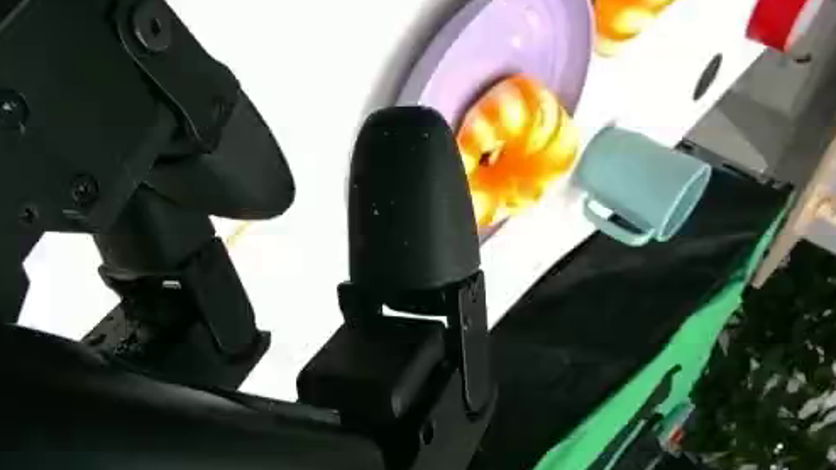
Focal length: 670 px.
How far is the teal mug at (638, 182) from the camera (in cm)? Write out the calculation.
True span ~ 9.2 cm
Edge pixels: (613, 236), (657, 143)
Apparent span = sqrt((657 - 613)**2 + (236 - 143)**2) = 103 px
Distance = focal length * true span / apparent span = 670 * 9.2 / 103 = 59.8 cm
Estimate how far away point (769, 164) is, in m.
2.129
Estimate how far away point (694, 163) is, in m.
0.568
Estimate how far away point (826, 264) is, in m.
3.782
